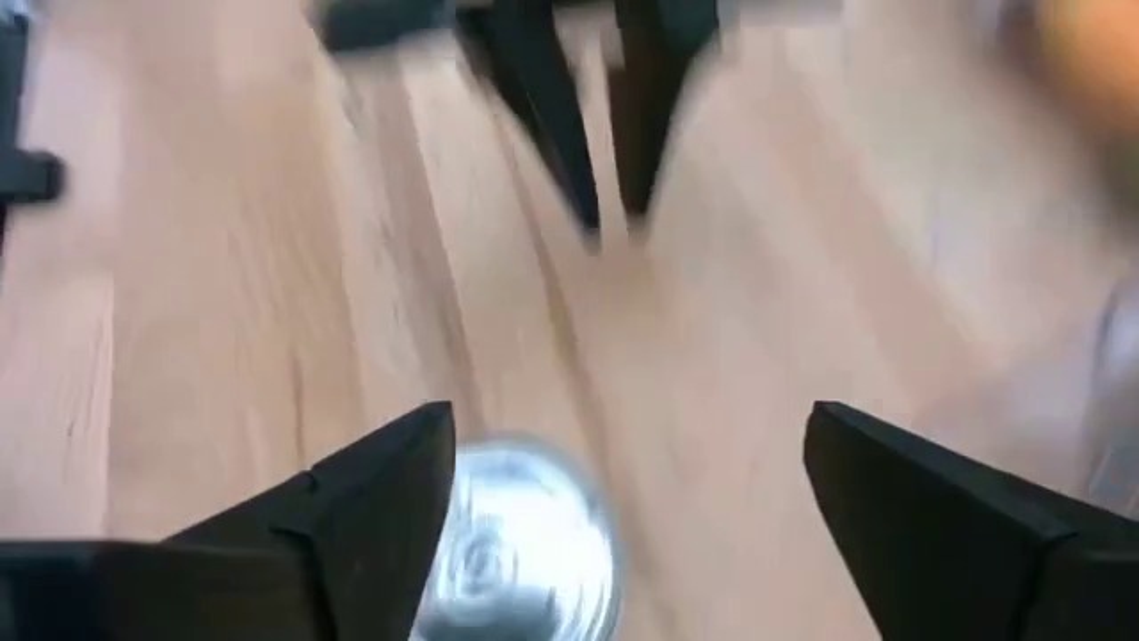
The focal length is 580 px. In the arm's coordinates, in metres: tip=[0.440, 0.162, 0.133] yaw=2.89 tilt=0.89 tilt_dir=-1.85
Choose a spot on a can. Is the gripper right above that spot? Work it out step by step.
Can: at (516, 545)
Going straight down, the gripper lands at: (591, 520)
Error right in the picture: about -0.025 m
Error up in the picture: about -0.008 m
Picture right, in the arm's axes = (cos(yaw), sin(yaw)) = (cos(2.89), sin(2.89)) = (-0.969, 0.249)
Picture up, in the arm's axes = (-sin(yaw), cos(yaw)) = (-0.249, -0.969)
Move = error right * picture right + error up * picture up = -0.025 * (-0.969, 0.249) + (-0.008) * (-0.249, -0.969) = (0.026, 0.002) m
Target = tip + move = (0.440, 0.162) + (0.026, 0.002) = (0.466, 0.164) m
Length of the move = sqrt(0.026^2 + 0.002^2) = 0.026 m
Lined up (within 0.02 m)? 0.026 >= 0.02, so no
